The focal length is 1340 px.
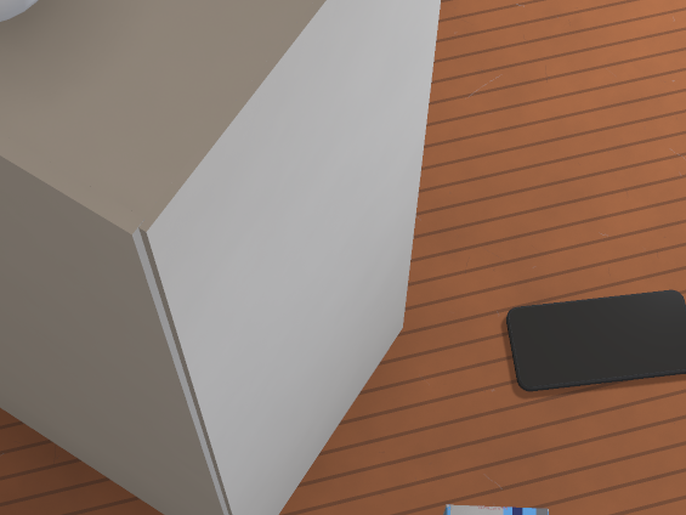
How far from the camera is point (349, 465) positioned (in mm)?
1041

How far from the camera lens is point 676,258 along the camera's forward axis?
1115mm

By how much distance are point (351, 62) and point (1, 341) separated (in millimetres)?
333

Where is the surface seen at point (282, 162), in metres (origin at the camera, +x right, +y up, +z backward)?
(-0.026, 0.041, -0.584)

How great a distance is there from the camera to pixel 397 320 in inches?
41.26

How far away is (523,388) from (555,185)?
7.40 inches

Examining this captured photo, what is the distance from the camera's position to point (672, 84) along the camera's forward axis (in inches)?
46.64

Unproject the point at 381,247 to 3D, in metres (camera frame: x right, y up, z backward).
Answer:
(0.025, 0.007, -0.857)

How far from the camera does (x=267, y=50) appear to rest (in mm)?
517

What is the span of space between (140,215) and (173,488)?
448 mm

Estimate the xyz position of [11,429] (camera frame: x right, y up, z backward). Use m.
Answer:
(-0.259, -0.134, -1.053)

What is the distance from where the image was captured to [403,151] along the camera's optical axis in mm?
774

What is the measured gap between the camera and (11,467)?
1040mm

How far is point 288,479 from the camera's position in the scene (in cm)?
98.4

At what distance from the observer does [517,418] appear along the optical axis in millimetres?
1057
